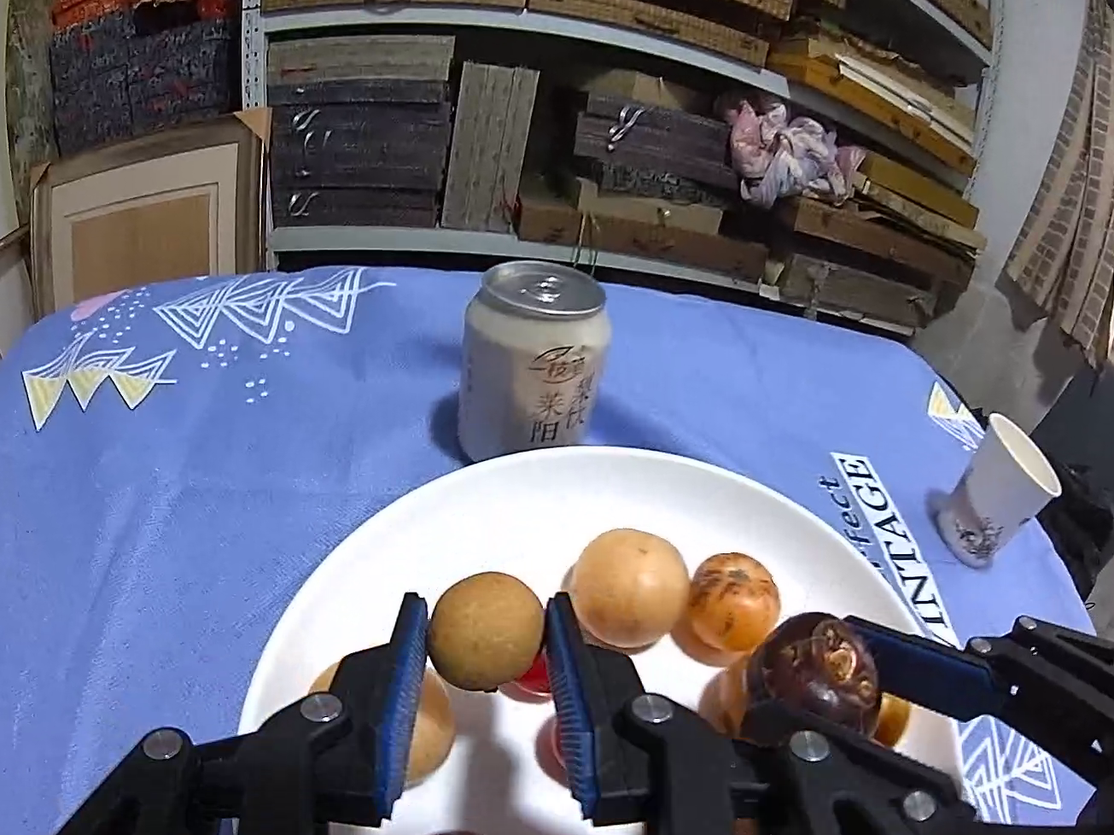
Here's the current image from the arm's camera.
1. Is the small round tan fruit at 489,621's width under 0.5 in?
No.
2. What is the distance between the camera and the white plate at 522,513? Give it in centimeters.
Approx. 20.7 cm.
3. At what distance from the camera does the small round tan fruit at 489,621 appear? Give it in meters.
Approx. 0.110 m.
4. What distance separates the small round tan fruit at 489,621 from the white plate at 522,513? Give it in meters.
Approx. 0.099 m.
